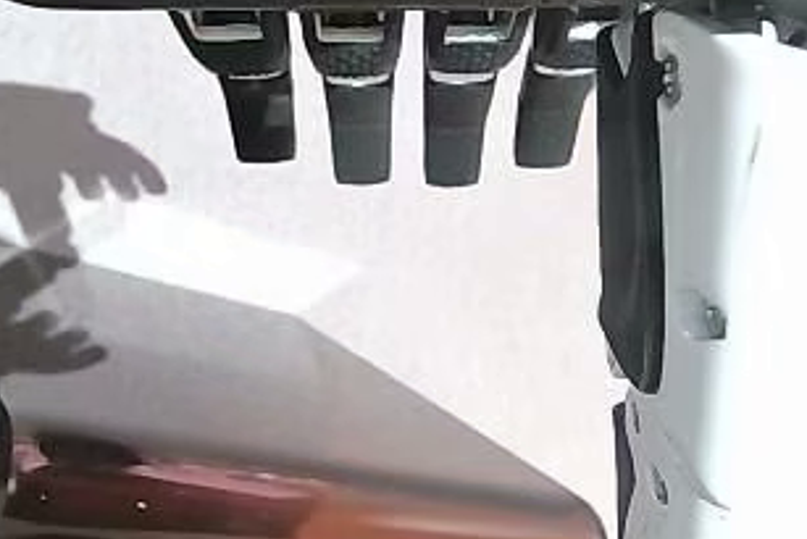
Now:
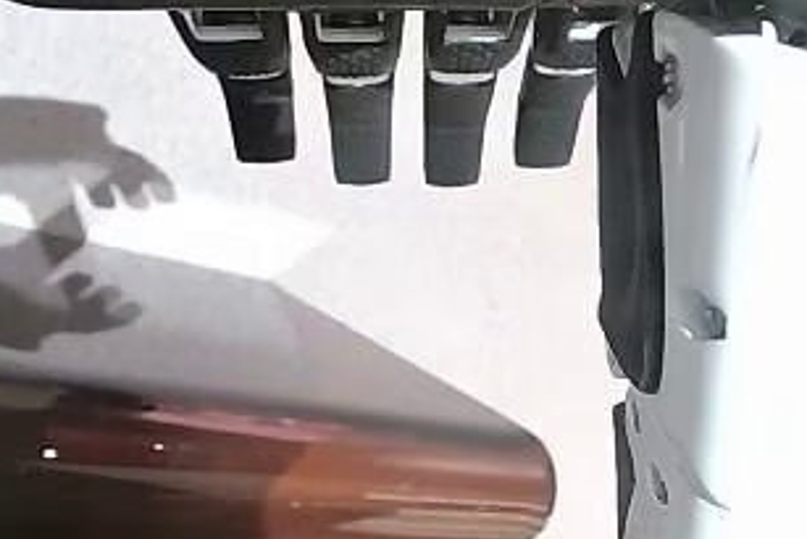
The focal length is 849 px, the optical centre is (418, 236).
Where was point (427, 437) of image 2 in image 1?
[481, 502]
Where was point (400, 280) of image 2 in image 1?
[421, 320]
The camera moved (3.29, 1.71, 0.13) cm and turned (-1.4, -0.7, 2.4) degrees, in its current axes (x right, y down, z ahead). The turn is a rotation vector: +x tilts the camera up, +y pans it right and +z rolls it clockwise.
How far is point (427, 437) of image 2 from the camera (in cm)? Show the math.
Same point in image 1: (481, 502)
Lens distortion: small
With the camera's turn undone = (481, 502) rotated by (1.4, 0.7, -2.4) degrees = (502, 477)
Disparity in x = 502 - 427 = 75 px
Pixels from centre = 502 - 418 = 84 px
Depth = (focal length * move right - pixels from centre * move ahead) / disparity = (849 * 3.29 - 84 * 0.13) / 75 = (2793.21 - 10.92) / 75 = 2782.29 / 75 = 37.1 cm
